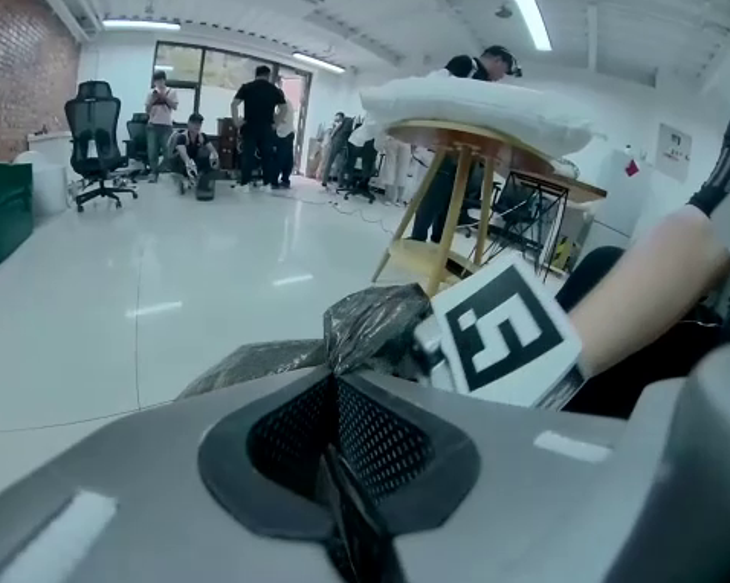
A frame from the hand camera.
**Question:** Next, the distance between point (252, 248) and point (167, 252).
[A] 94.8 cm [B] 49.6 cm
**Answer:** B

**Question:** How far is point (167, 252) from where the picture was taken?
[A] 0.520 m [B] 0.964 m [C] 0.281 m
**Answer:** B

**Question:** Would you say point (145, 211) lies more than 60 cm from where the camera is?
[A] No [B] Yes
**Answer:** B

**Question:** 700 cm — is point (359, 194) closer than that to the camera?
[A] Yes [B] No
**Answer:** A

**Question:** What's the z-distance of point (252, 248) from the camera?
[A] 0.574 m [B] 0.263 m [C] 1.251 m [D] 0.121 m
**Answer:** C

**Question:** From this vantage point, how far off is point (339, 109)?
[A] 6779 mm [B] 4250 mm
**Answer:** B

